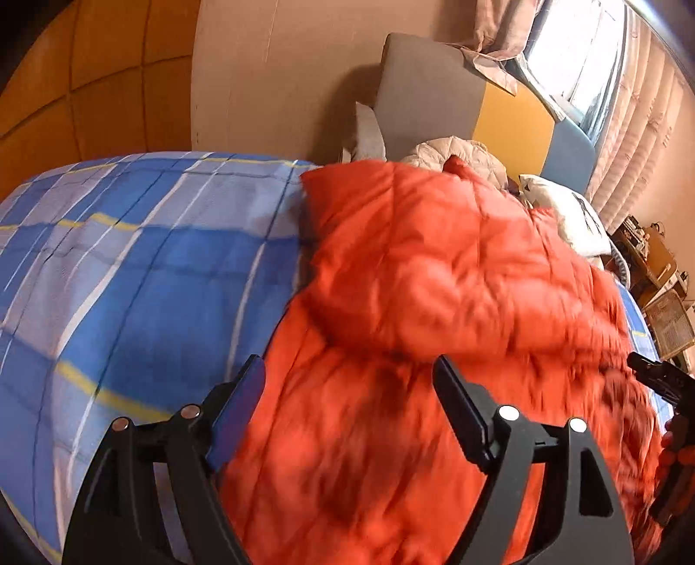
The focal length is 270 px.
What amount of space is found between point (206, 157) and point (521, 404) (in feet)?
1.392

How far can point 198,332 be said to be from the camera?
153mm

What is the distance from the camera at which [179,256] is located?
7.33 inches

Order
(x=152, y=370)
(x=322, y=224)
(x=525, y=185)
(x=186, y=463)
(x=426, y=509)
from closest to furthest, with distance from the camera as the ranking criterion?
(x=186, y=463), (x=426, y=509), (x=152, y=370), (x=322, y=224), (x=525, y=185)

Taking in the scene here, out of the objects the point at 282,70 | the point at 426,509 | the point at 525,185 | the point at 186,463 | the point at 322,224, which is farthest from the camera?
the point at 282,70

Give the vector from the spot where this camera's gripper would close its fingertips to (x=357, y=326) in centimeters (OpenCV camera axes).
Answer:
(0.6, -1.6, 0.9)

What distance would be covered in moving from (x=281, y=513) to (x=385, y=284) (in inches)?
4.90

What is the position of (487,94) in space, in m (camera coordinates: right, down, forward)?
(0.507, -0.708, 0.677)

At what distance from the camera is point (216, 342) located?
0.153 meters

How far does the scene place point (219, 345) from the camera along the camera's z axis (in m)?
0.152

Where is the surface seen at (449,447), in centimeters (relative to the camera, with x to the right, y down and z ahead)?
(5.0, 7.6, 10.7)

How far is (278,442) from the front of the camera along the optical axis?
0.338ft

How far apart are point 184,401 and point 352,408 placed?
9.5 centimetres

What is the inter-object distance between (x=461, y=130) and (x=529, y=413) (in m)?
0.959

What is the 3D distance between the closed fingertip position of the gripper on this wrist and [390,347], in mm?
24

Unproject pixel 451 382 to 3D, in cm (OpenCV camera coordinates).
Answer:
(4.0, 3.5, 9.3)

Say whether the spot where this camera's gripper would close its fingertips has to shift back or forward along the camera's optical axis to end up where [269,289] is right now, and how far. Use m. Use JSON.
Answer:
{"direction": "forward", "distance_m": 0.056}

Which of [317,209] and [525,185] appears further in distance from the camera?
[525,185]

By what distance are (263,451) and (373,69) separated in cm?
129.3

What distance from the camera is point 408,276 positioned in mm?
142

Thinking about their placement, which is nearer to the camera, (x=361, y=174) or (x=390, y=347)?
(x=390, y=347)

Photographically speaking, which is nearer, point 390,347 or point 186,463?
point 186,463

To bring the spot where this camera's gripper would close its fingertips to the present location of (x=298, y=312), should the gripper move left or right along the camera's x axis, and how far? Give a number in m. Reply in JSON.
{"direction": "left", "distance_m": 0.029}

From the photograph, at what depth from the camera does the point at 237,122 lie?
3.545ft

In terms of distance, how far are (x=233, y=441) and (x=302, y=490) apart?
0.041 metres

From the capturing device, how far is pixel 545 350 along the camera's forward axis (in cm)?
14.4

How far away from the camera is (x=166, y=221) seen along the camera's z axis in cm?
20.7
